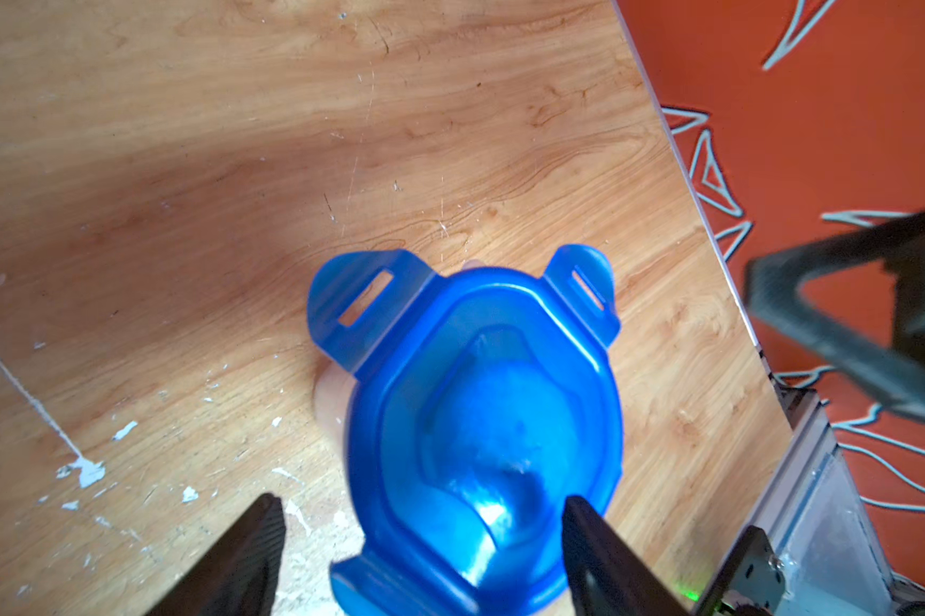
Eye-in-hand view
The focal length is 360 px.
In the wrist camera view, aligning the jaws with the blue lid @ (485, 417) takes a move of 0.01 m right and 0.02 m up.
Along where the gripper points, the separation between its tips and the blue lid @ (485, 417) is 0.01 m.
